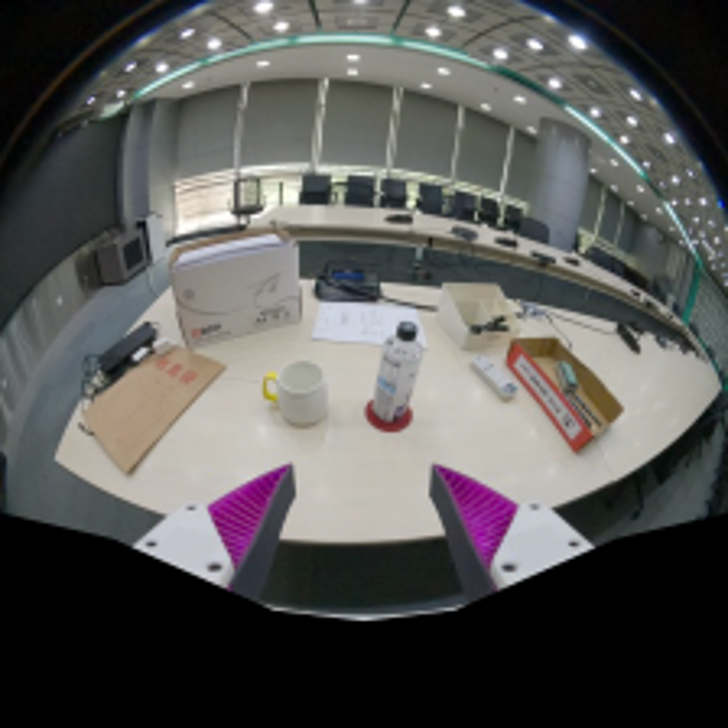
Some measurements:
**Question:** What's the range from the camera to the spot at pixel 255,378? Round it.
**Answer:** 58 centimetres

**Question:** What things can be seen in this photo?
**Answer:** A mug, a bottle, a brown envelope, cardboard boxes, papers, a remote control and cables are on a table, with chairs behind.

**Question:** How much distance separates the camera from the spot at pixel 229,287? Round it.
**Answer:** 59 centimetres

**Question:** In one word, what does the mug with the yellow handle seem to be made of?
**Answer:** Ceramic

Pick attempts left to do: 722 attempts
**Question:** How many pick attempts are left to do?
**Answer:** There are 722 attempts left to do.

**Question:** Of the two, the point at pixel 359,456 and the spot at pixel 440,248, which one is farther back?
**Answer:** the spot at pixel 440,248

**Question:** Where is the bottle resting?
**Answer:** On the red coaster

